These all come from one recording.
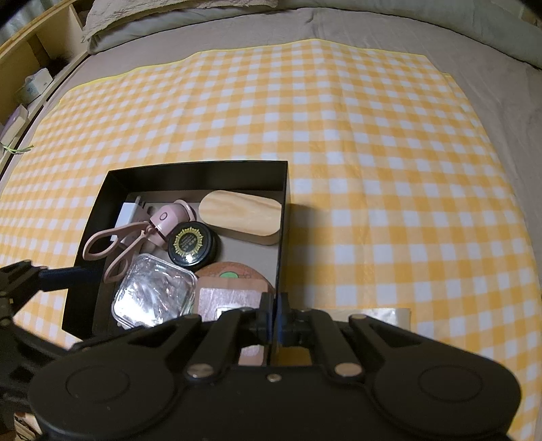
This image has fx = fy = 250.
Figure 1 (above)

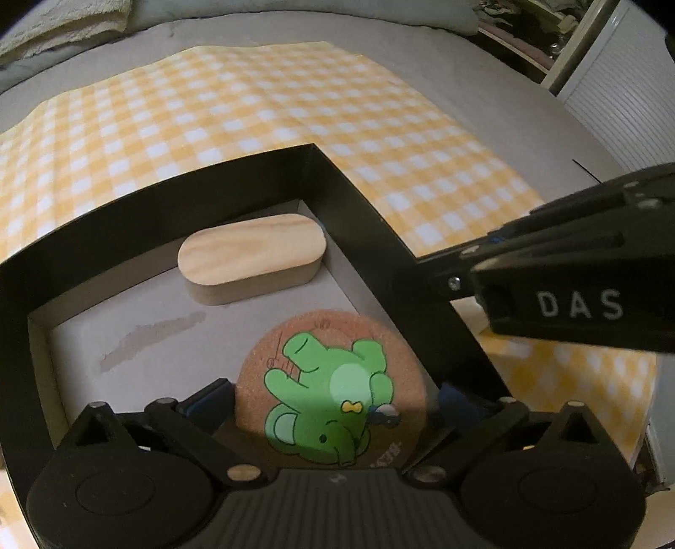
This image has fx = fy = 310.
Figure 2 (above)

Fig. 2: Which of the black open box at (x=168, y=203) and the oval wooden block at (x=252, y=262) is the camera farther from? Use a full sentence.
In terms of distance to the camera, between the black open box at (x=168, y=203) and the oval wooden block at (x=252, y=262) the larger belongs to the oval wooden block.
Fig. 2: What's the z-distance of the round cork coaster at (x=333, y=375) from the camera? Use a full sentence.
The round cork coaster at (x=333, y=375) has a depth from the camera of 14.1cm.
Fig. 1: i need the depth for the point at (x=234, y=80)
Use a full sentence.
The point at (x=234, y=80) appears at a camera distance of 37.6cm.
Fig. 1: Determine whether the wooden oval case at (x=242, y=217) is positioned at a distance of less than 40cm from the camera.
yep
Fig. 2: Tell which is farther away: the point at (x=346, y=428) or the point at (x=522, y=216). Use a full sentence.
Of the pair the point at (x=346, y=428) and the point at (x=522, y=216), the one farther out is the point at (x=522, y=216).
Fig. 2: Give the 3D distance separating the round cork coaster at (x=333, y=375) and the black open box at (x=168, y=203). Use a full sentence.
A string stretched from the round cork coaster at (x=333, y=375) to the black open box at (x=168, y=203) would measure 12.0cm.
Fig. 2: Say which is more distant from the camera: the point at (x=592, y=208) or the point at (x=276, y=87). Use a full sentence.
Checking the point at (x=592, y=208) against the point at (x=276, y=87), the farther from the camera turns out to be the point at (x=276, y=87).
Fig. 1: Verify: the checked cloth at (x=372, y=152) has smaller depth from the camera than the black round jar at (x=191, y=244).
nope
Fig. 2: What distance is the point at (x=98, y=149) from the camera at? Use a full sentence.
The distance from the camera to the point at (x=98, y=149) is 21.0cm.
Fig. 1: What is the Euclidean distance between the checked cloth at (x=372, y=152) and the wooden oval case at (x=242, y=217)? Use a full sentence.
The distance from the checked cloth at (x=372, y=152) to the wooden oval case at (x=242, y=217) is 18.0cm.
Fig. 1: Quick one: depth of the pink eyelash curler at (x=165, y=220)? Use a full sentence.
The camera depth at the pink eyelash curler at (x=165, y=220) is 24.6cm.
